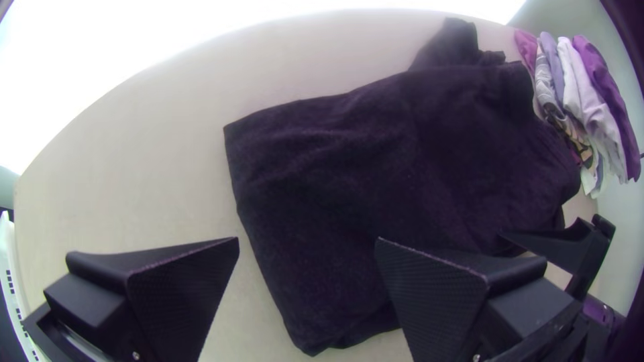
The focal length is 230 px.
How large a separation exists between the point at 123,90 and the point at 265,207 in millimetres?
237

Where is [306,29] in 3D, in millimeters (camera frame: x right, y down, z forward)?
(1, -168, 209)

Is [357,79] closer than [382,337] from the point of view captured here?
No

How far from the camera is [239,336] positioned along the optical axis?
150 millimetres

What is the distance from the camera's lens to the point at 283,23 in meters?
0.211

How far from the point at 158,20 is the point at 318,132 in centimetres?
30.8

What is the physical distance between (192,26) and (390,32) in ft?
0.787

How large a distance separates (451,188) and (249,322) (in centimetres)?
17.9

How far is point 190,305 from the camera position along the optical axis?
2.57 inches

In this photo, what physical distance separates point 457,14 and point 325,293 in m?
0.432

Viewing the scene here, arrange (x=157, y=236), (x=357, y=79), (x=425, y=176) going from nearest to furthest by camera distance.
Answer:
(x=425, y=176) → (x=157, y=236) → (x=357, y=79)

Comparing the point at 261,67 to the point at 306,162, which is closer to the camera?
the point at 306,162

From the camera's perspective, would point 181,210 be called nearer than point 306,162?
No

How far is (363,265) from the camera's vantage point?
136 millimetres

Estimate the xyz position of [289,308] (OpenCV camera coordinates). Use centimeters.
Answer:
(-1.0, 7.9, 13.3)

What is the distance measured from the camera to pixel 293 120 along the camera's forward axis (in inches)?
6.02

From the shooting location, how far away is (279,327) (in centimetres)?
15.3

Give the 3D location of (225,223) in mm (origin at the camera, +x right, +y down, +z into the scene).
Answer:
(-61, 29, 169)

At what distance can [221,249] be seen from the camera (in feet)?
0.297

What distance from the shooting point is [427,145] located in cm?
14.2

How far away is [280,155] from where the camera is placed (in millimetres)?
144

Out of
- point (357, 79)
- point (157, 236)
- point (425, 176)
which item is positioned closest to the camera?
point (425, 176)

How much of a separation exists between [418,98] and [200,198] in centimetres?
18.5
